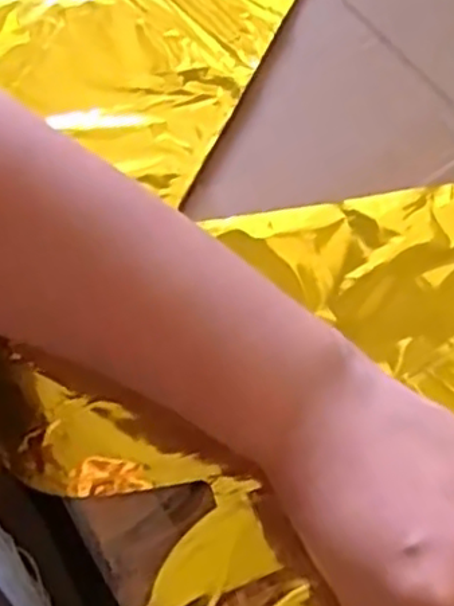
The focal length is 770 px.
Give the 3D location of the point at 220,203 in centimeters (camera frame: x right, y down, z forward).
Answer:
(-0.3, -4.7, 36.0)

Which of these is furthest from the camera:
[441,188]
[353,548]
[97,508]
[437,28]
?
[437,28]

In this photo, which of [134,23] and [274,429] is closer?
[274,429]

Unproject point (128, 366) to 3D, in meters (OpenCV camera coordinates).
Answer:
(-0.036, 0.023, 0.291)

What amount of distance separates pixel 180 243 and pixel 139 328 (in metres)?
0.036

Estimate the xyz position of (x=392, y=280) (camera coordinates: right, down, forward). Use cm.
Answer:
(7.4, -1.1, 34.6)

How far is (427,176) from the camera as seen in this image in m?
0.362

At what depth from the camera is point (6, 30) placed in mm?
401

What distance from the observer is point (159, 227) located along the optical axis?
0.266 m

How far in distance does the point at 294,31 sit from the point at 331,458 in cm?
23.7

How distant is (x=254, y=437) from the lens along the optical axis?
0.279 m

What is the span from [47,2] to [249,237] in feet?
0.583

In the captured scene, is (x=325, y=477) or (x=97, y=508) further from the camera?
(x=97, y=508)

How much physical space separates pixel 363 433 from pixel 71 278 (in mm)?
113

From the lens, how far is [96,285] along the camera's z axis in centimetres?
27.5

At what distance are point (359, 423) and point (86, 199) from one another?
0.393 feet

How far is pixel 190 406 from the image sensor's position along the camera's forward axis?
292 millimetres

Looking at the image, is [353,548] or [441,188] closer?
[353,548]

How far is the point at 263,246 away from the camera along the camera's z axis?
0.352 metres

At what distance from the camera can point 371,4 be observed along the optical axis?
403 mm

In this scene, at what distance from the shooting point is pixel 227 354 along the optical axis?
10.83 inches

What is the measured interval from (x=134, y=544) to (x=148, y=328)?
0.091 m

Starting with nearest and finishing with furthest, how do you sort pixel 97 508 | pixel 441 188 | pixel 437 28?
pixel 97 508 < pixel 441 188 < pixel 437 28
